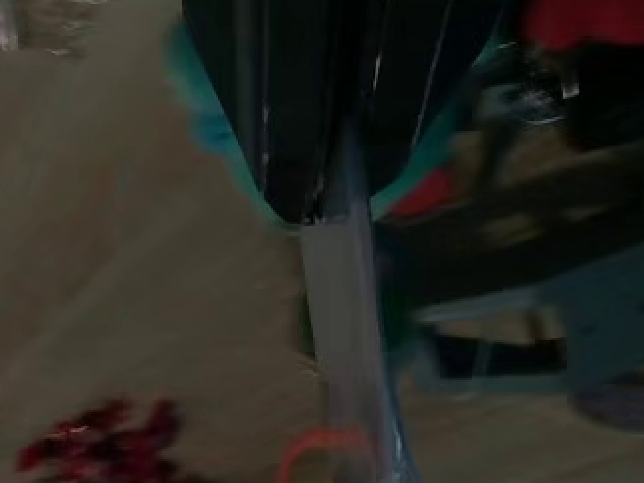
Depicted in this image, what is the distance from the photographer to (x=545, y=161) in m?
0.270

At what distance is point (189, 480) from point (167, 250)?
0.824 ft

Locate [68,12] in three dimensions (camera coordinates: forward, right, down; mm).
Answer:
(227, -73, -65)

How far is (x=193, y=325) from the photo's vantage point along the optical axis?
0.379 metres

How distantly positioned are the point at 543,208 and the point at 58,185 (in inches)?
6.99

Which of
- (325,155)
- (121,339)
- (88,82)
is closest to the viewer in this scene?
(325,155)

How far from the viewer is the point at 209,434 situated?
477mm

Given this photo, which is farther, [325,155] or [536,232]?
[536,232]

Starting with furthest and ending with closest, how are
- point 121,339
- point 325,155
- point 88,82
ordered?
point 121,339 → point 88,82 → point 325,155

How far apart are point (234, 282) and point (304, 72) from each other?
0.274m

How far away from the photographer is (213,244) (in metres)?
0.324

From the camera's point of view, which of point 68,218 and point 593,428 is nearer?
point 68,218

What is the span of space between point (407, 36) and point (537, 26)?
143mm

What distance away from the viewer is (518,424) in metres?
0.443

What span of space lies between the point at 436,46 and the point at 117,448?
467 millimetres

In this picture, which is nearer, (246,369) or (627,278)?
(627,278)

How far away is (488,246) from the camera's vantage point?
0.994ft

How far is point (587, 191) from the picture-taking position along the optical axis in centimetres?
28.2

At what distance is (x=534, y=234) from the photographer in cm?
29.7

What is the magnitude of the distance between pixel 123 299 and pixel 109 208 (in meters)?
0.067

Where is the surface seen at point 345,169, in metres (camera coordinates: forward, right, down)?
(0.090, 0.002, -0.008)

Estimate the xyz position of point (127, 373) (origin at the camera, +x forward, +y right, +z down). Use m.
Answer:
(0.425, -0.105, 0.071)

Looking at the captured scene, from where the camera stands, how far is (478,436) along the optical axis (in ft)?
1.518
